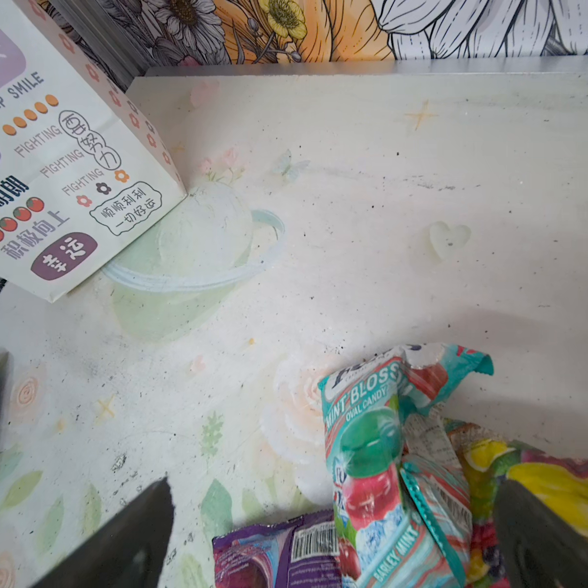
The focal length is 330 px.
> To line the hand up with the purple packet at pixel <285, 554>, how far left or right, and how far up or down?
[A] 0.028 m left, 0.133 m up
[B] 0.028 m right, 0.133 m up
[C] 0.028 m left, 0.133 m down
[D] 0.028 m right, 0.133 m down
C
> Would a 0.02 m advance of the TCP along its approach vector fall short of the fruit-coloured packet at pixel <399, 493>?
[A] No
[B] Yes
B
> Measured only along the gripper's pointing direction, how far away from the fingertips is the purple packet at pixel <285, 554>?
[A] 0.030 m
[B] 0.015 m
[C] 0.059 m
C
